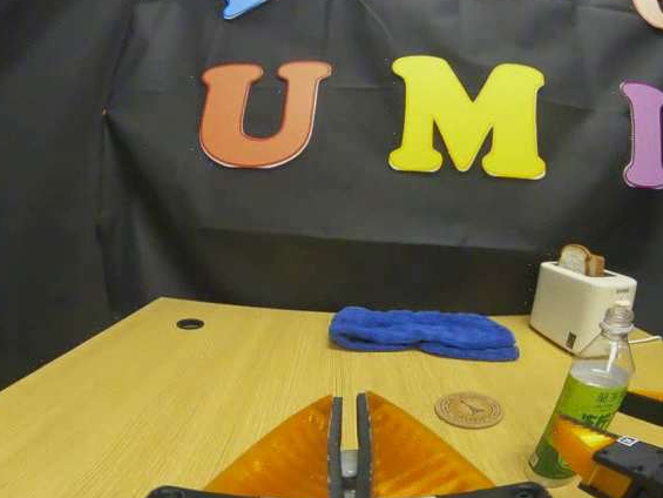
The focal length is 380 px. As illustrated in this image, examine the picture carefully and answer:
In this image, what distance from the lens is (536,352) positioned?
554 millimetres

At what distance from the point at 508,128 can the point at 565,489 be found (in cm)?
72.4

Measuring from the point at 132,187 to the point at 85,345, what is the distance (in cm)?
48.1

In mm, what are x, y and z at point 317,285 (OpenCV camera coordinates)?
(-30, 88, 780)

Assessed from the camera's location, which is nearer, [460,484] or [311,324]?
[460,484]

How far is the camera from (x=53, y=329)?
2.274 ft

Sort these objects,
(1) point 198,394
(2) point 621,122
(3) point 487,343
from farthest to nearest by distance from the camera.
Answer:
(2) point 621,122 → (3) point 487,343 → (1) point 198,394

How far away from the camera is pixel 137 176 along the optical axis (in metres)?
0.805

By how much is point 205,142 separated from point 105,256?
41.0cm

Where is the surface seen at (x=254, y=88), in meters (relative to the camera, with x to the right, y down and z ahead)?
(-0.182, -0.419, 0.782)

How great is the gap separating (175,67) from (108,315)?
0.736 meters

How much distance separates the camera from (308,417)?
0.126 m

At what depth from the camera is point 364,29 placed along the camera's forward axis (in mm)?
733

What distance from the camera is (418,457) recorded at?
0.094 metres

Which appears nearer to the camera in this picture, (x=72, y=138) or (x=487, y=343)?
(x=487, y=343)

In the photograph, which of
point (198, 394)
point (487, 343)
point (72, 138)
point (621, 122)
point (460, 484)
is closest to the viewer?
point (460, 484)

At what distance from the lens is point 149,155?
789 millimetres

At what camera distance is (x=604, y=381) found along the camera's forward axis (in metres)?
0.200

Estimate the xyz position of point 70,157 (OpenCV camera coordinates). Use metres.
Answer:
(-0.623, -0.242, 0.712)

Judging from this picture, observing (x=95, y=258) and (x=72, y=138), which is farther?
(x=95, y=258)

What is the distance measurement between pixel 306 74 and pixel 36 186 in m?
0.684

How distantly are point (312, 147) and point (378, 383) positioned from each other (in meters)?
0.541

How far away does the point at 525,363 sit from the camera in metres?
0.521
